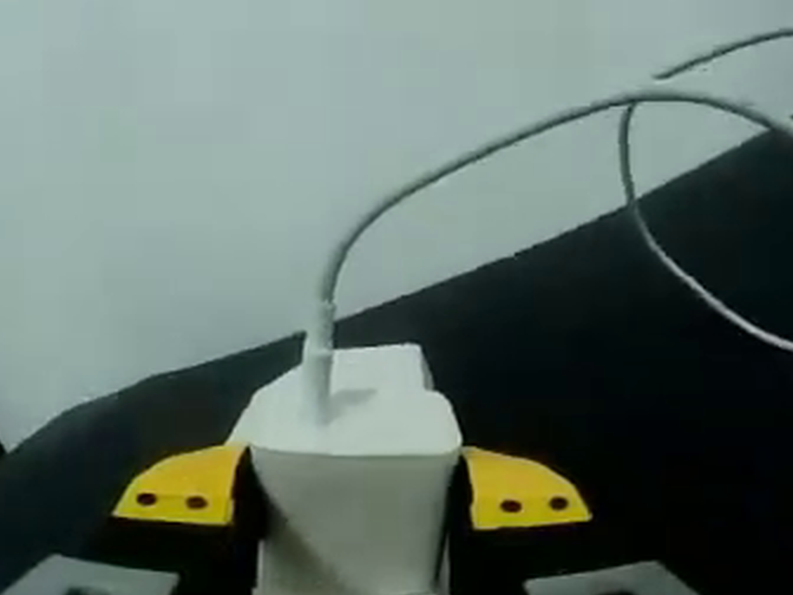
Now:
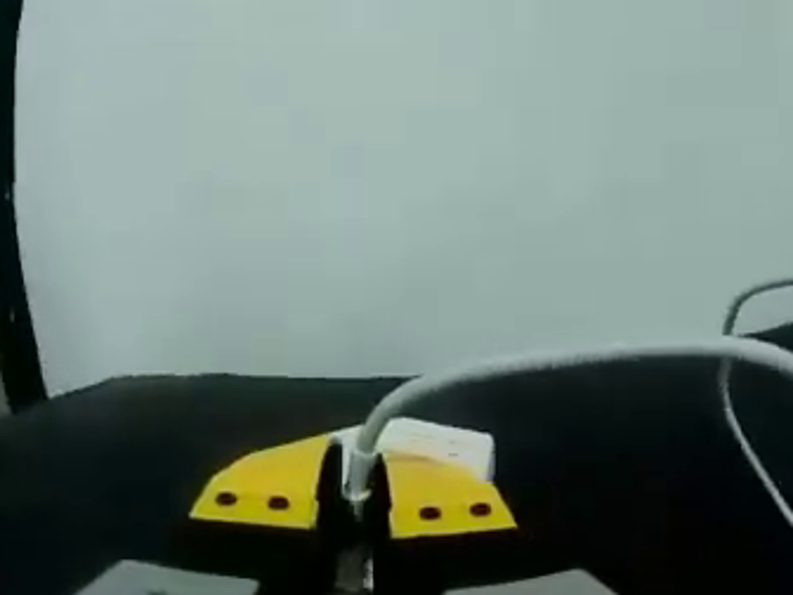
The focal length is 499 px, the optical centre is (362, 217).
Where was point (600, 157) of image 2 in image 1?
[455, 57]
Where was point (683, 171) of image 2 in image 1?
[541, 50]
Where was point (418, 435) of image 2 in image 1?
[346, 361]
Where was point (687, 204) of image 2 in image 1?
[554, 80]
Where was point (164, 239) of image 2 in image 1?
[63, 262]
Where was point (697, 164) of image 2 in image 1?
[554, 41]
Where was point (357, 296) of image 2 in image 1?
[258, 257]
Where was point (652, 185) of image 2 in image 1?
[514, 71]
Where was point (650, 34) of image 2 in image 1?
out of view
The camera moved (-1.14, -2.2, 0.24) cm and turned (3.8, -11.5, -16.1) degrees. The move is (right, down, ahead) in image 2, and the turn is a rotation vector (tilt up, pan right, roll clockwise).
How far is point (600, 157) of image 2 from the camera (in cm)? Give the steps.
Match in image 1: (455, 57)
Lens distortion: too large to triangulate
Depth ≈ 39.9 cm
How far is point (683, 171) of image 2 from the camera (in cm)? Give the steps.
Match in image 1: (541, 50)
Lens distortion: too large to triangulate
Depth ≈ 37.5 cm
